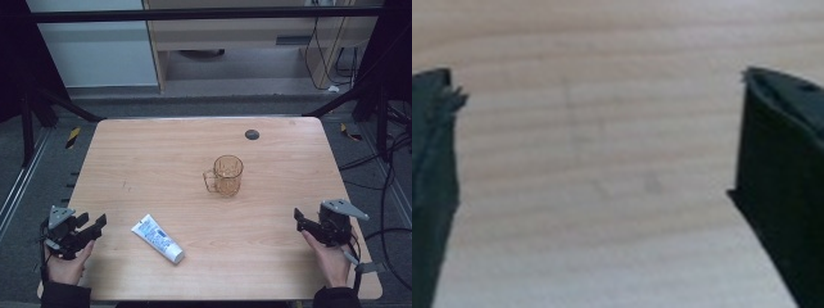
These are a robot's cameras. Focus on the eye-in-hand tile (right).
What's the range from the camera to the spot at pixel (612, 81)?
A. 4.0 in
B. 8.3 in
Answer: B
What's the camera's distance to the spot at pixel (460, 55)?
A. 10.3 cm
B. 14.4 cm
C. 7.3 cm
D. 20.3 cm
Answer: D
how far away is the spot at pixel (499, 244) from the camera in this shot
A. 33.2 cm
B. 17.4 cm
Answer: B
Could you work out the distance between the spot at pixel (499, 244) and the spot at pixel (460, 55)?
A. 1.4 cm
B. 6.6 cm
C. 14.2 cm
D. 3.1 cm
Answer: B
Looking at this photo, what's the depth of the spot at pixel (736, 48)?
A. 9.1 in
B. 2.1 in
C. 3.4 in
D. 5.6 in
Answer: A
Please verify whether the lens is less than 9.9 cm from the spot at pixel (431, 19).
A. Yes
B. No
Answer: B
